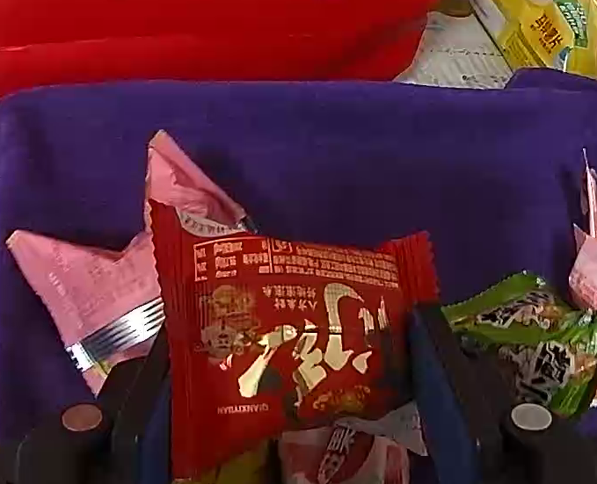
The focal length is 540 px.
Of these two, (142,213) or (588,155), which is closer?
(142,213)

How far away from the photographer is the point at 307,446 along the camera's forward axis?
6.45 inches

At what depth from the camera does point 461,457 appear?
0.080 meters

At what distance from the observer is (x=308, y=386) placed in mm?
104

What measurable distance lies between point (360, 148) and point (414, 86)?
4.1cm

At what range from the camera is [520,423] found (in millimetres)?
78

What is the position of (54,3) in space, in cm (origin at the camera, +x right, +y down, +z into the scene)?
(-9.8, -9.2, 18.4)

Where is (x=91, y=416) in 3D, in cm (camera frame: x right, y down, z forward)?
(-3.3, 2.9, 8.0)

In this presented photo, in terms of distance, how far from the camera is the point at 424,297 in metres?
0.121

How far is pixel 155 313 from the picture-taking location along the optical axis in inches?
5.95

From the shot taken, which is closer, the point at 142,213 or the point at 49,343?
the point at 49,343

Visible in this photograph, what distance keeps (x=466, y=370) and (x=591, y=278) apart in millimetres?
144

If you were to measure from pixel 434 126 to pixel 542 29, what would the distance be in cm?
13.4

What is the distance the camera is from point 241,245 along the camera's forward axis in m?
0.110

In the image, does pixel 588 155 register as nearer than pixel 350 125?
No

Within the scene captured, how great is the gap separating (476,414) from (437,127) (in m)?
0.201

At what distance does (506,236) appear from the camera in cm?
25.5
